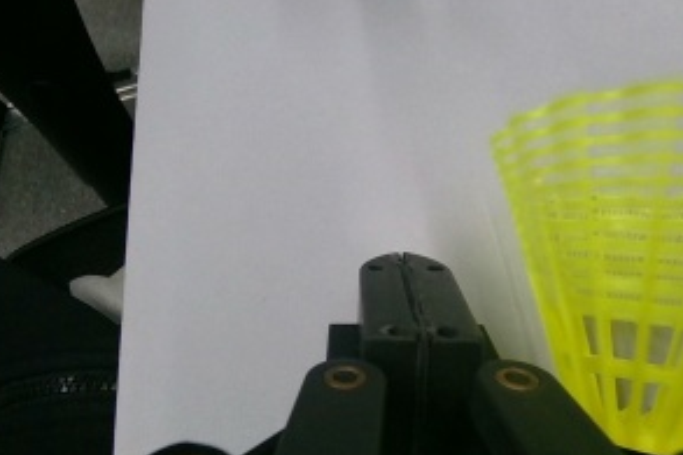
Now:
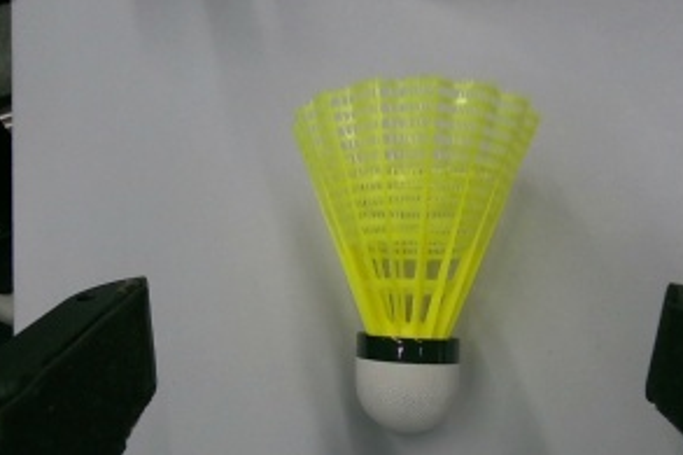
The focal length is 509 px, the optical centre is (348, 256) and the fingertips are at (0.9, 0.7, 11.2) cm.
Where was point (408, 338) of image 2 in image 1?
[644, 453]
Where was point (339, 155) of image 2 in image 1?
[579, 186]
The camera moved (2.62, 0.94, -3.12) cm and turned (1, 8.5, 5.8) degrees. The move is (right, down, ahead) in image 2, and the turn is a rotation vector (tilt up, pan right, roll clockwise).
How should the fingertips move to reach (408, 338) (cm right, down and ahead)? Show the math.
Match in image 1: (644, 453)
Lens distortion: small
With the camera's turn undone = (644, 453) rotated by (-1, -8.5, -5.8) degrees = (569, 423)
Parallax in x = 569 - 408 = 161 px
Pixels from centre = 569 - 348 = 221 px
Depth = (focal length * move right - pixels from centre * move ahead) / parallax = (509 * 2.62 - 221 * (-3.12)) / 161 = (1333.58 - (-689.52)) / 161 = 2023.1 / 161 = 12.6 cm
Right of the camera = (x - centre x) * depth / focal length = (408 - 348) * 12.6 / 509 = 1.5 cm
Down from the camera = (y - centre y) * depth / focal length = (338 - 256) * 12.6 / 509 = 2.0 cm
Offset = (right, down, depth) - fingertips = (1.5, 2.0, 12.6) - (0.9, 0.7, 11.2) = (0.6, 1.3, 1.4) cm
Between the fingers? maybe
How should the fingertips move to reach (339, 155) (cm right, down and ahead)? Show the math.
Match in image 1: (579, 186)
Lens distortion: small
With the camera's turn undone = (579, 186) rotated by (-1, -8.5, -5.8) degrees = (486, 180)
Parallax in x = 486 - 339 = 147 px
Pixels from centre = 486 - 348 = 138 px
Depth = (focal length * move right - pixels from centre * move ahead) / parallax = (509 * 2.62 - 138 * (-3.12)) / 147 = (1333.58 - (-430.56)) / 147 = 1764.14 / 147 = 12.0 cm
Right of the camera = (x - centre x) * depth / focal length = (339 - 348) * 12.0 / 509 = -0.2 cm
Down from the camera = (y - centre y) * depth / focal length = (155 - 256) * 12.0 / 509 = -2.4 cm
Offset = (right, down, depth) - fingertips = (-0.2, -2.4, 12.0) - (0.9, 0.7, 11.2) = (-1.1, -3.1, 0.8) cm
Between the fingers? no
